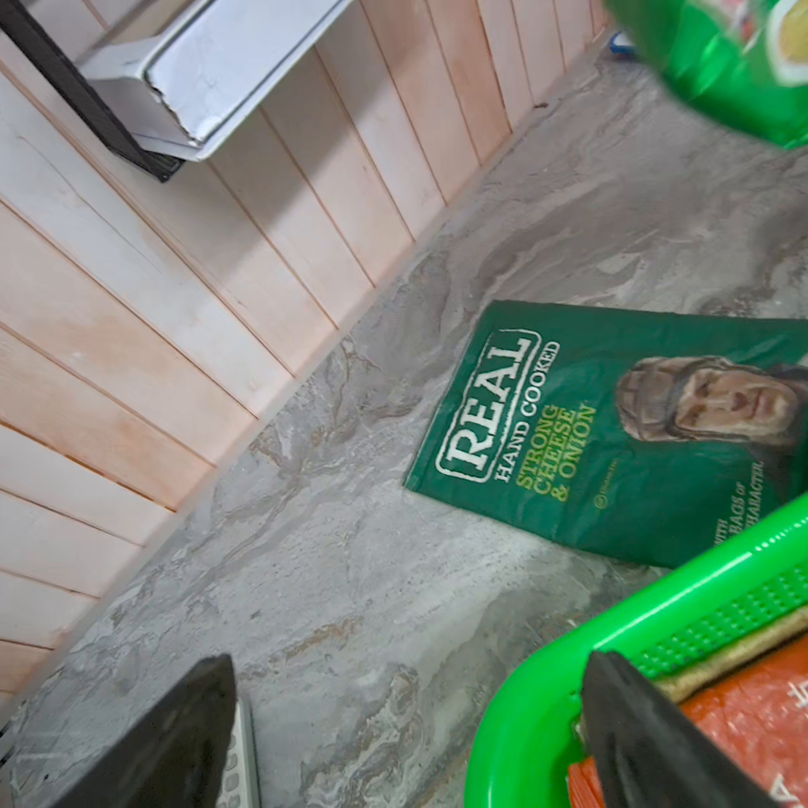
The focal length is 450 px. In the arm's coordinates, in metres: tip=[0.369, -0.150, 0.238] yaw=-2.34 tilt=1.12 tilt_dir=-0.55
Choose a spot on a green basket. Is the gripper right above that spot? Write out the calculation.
Green basket: pixel (710, 615)
Spot straight below the gripper: (538, 707)
Offset right in the picture ≈ 0.075 m
Offset up in the picture ≈ 0.029 m
Picture right, in the arm's axes = (cos(yaw), sin(yaw)) = (cos(-2.34), sin(-2.34)) = (-0.696, -0.718)
Picture up, in the arm's axes = (-sin(yaw), cos(yaw)) = (0.718, -0.696)
Move = offset right × picture right + offset up × picture up = 0.075 × (-0.696, -0.718) + 0.029 × (0.718, -0.696) = (-0.031, -0.074) m
New position = tip + move = (0.369, -0.150) + (-0.031, -0.074) = (0.338, -0.224) m
Distance to move = √((-0.031)² + (-0.074)²) = 0.080 m
Lined up (within 0.02 m)? 0.080 ≥ 0.02, so no
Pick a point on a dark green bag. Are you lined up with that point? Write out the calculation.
Dark green bag: pixel (624, 433)
Spot straight below the gripper: (538, 707)
Offset right in the picture ≈ 0.069 m
Offset up in the picture ≈ 0.156 m
Picture right, in the arm's axes = (cos(yaw), sin(yaw)) = (cos(-2.34), sin(-2.34)) = (-0.696, -0.718)
Picture up, in the arm's axes = (-sin(yaw), cos(yaw)) = (0.718, -0.696)
Move = offset right × picture right + offset up × picture up = 0.069 × (-0.696, -0.718) + 0.156 × (0.718, -0.696) = (0.064, -0.158) m
New position = tip + move = (0.369, -0.150) + (0.064, -0.158) = (0.433, -0.308) m
Distance to move = √(0.064² + (-0.158)²) = 0.170 m
Lined up (within 0.02 m)? 0.170 ≥ 0.02, so no
